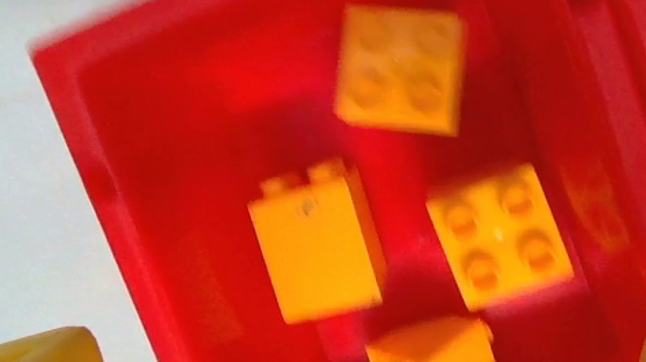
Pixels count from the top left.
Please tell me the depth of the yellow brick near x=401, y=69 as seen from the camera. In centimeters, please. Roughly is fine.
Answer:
15 centimeters
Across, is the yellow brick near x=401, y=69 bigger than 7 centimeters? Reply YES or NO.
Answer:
NO
